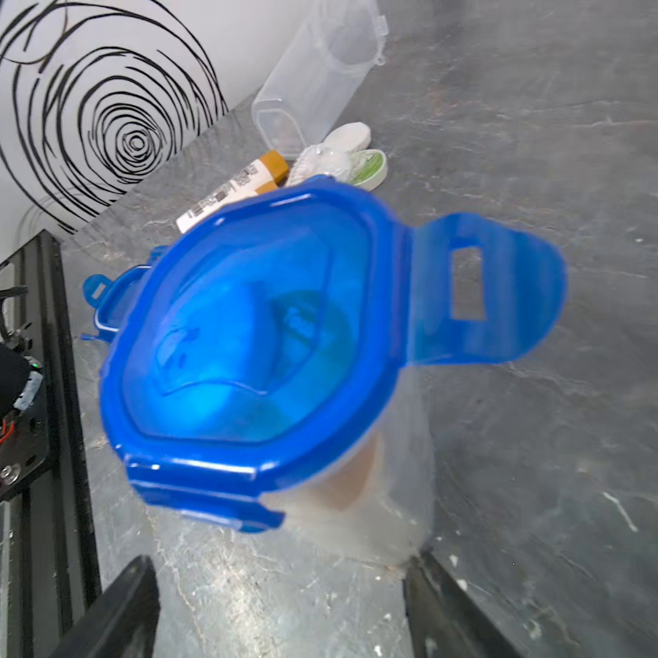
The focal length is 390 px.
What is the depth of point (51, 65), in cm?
49.6
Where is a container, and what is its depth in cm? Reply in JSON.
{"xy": [333, 52], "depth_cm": 40.0}
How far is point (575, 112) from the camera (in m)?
0.283
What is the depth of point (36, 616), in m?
0.247
